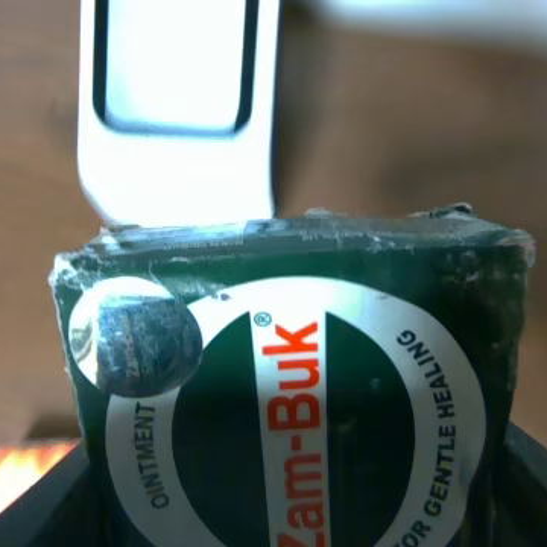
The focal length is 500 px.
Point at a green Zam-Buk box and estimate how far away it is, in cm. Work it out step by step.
Position in the image: (292, 347)
Opposite edges: (70, 376), (514, 376)
Span in the image = 514 - 70 = 444 px
Real span ≈ 6.2 cm
Distance from the camera = focal length · real span / span in the image = 500 · 6.2 / 444 = 7.0 cm
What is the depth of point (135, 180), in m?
0.220
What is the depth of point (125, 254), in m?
0.064
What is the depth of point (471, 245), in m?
0.064
